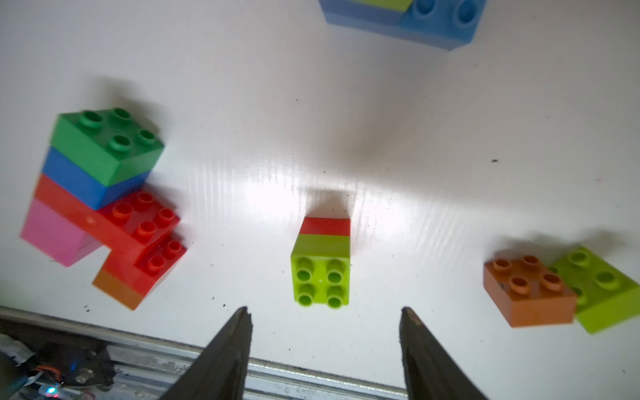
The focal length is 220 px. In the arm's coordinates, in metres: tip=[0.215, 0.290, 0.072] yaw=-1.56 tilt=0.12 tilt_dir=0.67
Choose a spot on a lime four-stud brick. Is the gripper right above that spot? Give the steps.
Lime four-stud brick: pixel (321, 273)
Where the gripper would land: (328, 278)
Gap right in the image: about -0.005 m
Gap up in the image: about 0.001 m
Image right, in the arm's axes = (cos(yaw), sin(yaw)) = (cos(-1.56), sin(-1.56)) = (0.011, -1.000)
Image up, in the arm's axes = (-sin(yaw), cos(yaw)) = (1.000, 0.011)
Move = gap right * image right + gap up * image up = -0.005 * (0.011, -1.000) + 0.001 * (1.000, 0.011) = (0.001, 0.005) m
New position = tip + move = (0.215, 0.290) + (0.001, 0.005) = (0.216, 0.295) m
Length of the move = sqrt(0.001^2 + 0.005^2) = 0.005 m
Lined up (within 0.02 m)? 0.005 < 0.02, so yes
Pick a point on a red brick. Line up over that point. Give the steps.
Red brick: pixel (325, 225)
Where the gripper would land: (328, 278)
Gap right in the image: about -0.005 m
Gap up in the image: about 0.014 m
Image right, in the arm's axes = (cos(yaw), sin(yaw)) = (cos(-1.56), sin(-1.56)) = (0.011, -1.000)
Image up, in the arm's axes = (-sin(yaw), cos(yaw)) = (1.000, 0.011)
Move = gap right * image right + gap up * image up = -0.005 * (0.011, -1.000) + 0.014 * (1.000, 0.011) = (0.014, 0.005) m
New position = tip + move = (0.215, 0.290) + (0.014, 0.005) = (0.229, 0.295) m
Length of the move = sqrt(0.014^2 + 0.005^2) = 0.015 m
Lined up before the move (within 0.02 m)? 0.015 < 0.02, so yes
